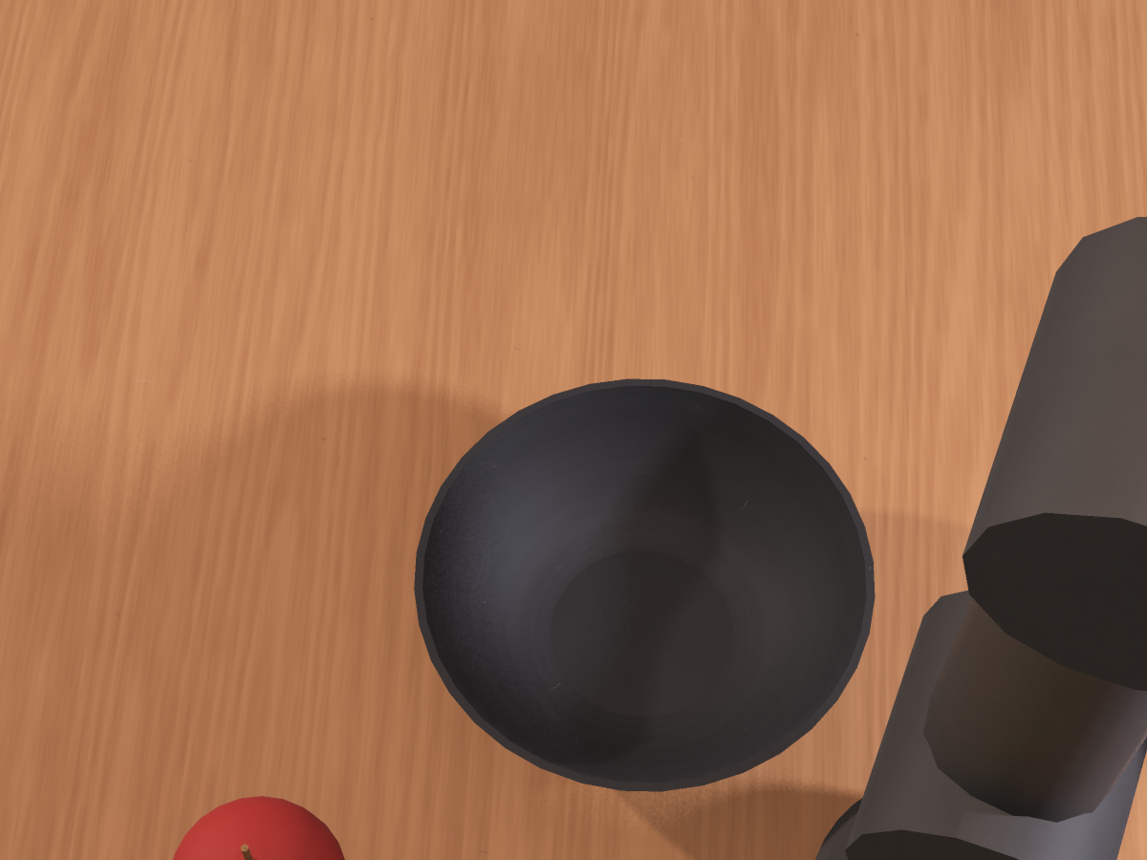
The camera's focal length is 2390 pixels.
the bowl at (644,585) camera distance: 89 cm
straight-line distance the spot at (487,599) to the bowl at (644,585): 6 cm
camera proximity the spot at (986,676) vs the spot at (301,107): the spot at (986,676)
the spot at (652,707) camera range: 87 cm
